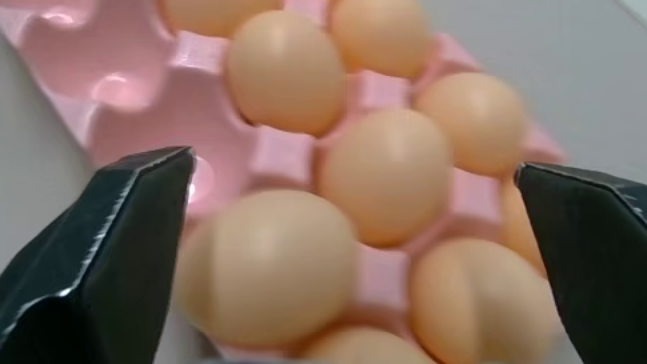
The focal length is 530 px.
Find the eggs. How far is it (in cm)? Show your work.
Position in the image: (287, 71)
Edges: (224, 59), (348, 79)
Size in the image = √((348 - 224)² + (79 - 59)²) = 126 px
Actual size ≈ 4.2 cm
Depth = focal length · actual size / size in the image = 530 · 4.2 / 126 = 17.7 cm
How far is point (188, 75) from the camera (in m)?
0.173
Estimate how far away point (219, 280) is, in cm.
12.8
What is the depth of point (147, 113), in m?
0.173
